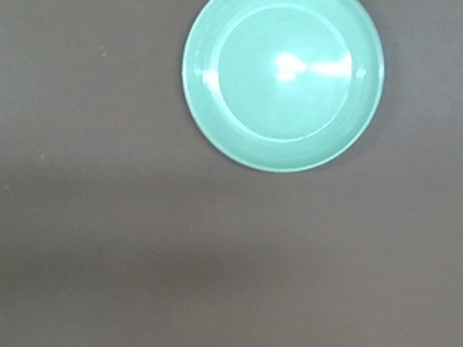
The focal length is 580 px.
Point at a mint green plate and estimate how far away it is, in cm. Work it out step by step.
Pixel: (283, 58)
Endpoints: (183, 70), (383, 70)
Span in pixels = 383 - 183 = 200 px
Physical span ≈ 19.8 cm
Depth = focal length * physical span / span in pixels = 580 * 19.8 / 200 = 57.4 cm
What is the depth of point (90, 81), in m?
0.596
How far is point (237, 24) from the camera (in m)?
0.581
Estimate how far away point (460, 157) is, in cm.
60.1
